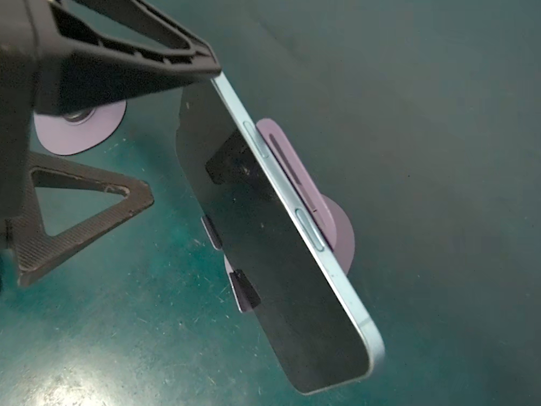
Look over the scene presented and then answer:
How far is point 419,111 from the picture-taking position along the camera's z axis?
270 millimetres

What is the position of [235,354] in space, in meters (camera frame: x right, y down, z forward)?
(-0.023, 0.092, 0.228)

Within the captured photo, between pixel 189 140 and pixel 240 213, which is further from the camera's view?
pixel 189 140

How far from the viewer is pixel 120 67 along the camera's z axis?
101 mm

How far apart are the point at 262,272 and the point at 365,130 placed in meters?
0.148

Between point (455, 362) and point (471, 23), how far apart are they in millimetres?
223

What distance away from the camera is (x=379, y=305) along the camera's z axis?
229mm

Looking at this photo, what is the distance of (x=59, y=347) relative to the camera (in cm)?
24.1

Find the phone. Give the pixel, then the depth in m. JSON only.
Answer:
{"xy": [282, 240], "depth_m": 0.145}

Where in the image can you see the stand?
(337, 221)

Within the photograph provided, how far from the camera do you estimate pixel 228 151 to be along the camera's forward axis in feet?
0.531

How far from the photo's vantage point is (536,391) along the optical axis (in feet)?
0.676

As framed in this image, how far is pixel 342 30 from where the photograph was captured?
30.0cm

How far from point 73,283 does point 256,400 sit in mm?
155

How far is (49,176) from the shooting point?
0.182 meters

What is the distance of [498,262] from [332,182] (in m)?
0.110

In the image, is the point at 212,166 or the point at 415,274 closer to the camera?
the point at 212,166

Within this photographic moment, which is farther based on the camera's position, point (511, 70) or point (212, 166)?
point (511, 70)

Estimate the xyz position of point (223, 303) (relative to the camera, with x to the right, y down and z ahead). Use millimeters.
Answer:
(-32, 64, 239)
